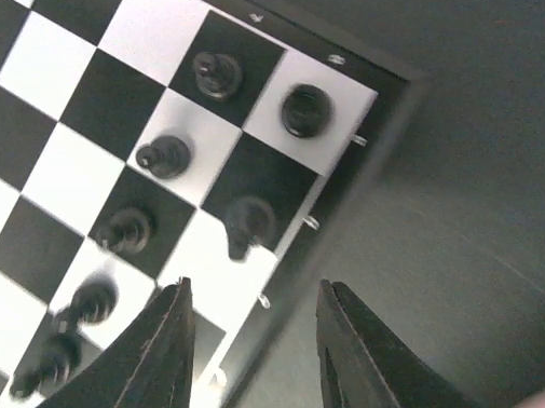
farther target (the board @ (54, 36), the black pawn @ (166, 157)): The board
